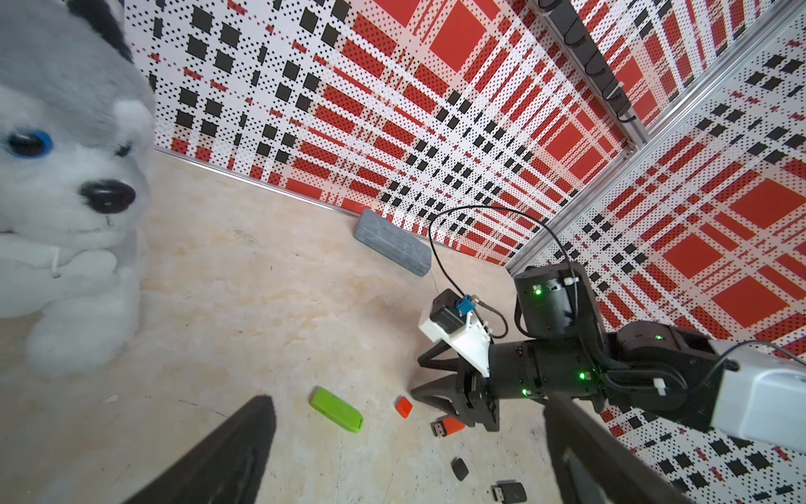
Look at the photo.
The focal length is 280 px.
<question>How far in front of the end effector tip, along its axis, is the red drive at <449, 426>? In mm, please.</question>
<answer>166 millimetres</answer>
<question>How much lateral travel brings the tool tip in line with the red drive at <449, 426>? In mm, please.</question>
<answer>right by 54 millimetres</answer>
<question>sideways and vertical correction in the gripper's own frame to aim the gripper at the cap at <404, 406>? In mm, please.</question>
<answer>left by 3 millimetres, down by 229 millimetres</answer>
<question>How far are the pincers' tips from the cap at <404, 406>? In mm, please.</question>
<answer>283 millimetres</answer>
